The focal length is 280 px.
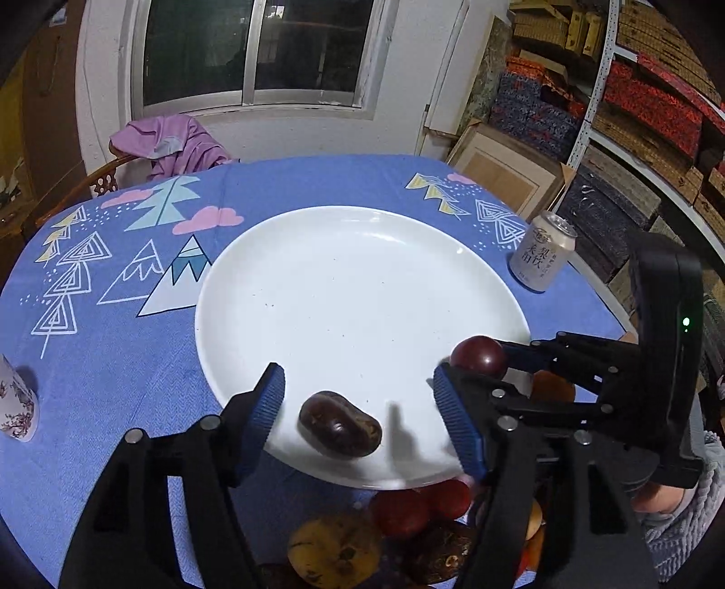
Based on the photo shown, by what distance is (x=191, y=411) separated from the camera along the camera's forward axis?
145 mm

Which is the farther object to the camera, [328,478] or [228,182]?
[228,182]

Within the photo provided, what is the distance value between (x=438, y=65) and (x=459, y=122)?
0.354 metres

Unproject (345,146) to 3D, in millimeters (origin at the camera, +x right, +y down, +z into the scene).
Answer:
(-60, -728, 1192)

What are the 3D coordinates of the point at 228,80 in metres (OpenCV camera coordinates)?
(-0.572, -0.961, 0.844)

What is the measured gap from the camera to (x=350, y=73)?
1.010 meters

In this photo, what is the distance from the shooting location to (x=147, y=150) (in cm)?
61.8

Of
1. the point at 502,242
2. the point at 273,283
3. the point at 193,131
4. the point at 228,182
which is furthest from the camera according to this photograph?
the point at 193,131

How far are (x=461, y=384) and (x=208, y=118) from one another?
4.240 ft

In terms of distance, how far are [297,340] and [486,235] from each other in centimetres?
31.4

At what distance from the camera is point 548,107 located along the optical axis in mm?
843

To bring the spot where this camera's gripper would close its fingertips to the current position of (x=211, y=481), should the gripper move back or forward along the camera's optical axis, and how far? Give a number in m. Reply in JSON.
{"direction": "back", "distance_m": 0.081}

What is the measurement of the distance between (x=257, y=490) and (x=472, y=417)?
12.6cm

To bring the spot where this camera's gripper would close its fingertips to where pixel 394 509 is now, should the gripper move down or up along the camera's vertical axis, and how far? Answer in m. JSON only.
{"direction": "down", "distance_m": 0.072}

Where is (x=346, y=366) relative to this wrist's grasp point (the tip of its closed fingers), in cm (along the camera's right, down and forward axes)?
(-0.7, 1.2, 5.5)

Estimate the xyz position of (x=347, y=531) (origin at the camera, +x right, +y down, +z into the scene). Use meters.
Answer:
(-0.005, 0.106, 0.094)

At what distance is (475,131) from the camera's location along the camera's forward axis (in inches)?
45.90

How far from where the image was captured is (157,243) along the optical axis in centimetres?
24.2

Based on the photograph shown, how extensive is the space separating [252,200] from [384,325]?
0.232 m

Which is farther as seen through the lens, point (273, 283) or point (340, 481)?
point (273, 283)

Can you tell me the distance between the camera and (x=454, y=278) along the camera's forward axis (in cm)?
26.4

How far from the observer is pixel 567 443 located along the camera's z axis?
60mm

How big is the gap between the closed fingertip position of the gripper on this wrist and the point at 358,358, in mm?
62

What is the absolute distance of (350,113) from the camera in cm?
109.2

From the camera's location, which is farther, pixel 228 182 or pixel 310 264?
pixel 228 182

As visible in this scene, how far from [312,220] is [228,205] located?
0.130 meters

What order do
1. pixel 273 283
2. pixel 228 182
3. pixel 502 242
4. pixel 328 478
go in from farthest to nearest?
1. pixel 502 242
2. pixel 228 182
3. pixel 273 283
4. pixel 328 478
